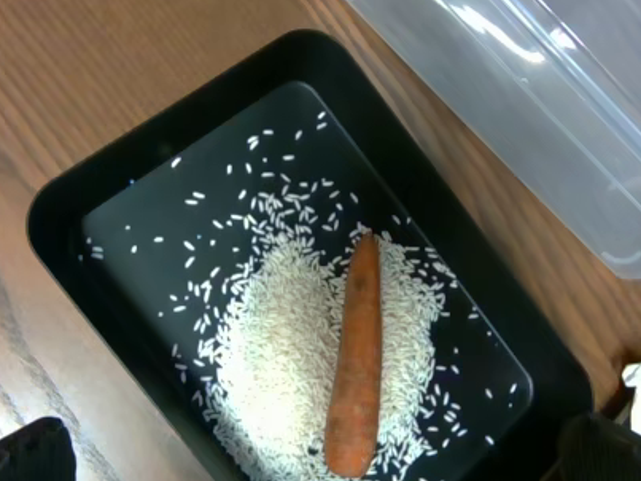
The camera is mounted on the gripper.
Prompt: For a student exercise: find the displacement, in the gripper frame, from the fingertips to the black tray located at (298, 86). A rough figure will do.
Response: Left 9 millimetres / up 30 millimetres / forward 249 millimetres.

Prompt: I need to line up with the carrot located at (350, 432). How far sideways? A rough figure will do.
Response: Right 19 millimetres.

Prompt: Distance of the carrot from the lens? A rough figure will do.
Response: ~262 millimetres.

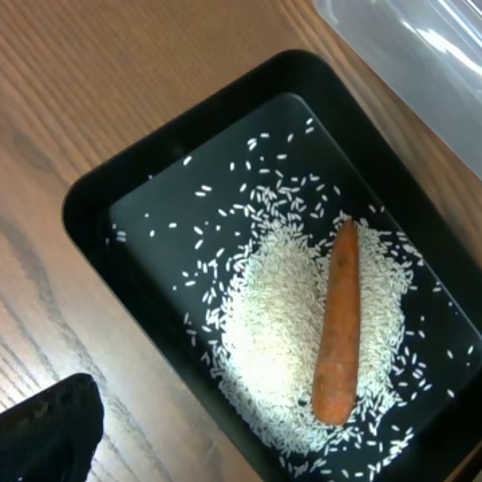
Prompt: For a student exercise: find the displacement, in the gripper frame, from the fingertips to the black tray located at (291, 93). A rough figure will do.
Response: Left 9 millimetres / up 31 millimetres / forward 251 millimetres.

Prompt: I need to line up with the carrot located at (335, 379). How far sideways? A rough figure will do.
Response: Right 19 millimetres.

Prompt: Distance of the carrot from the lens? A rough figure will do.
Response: ~263 millimetres.

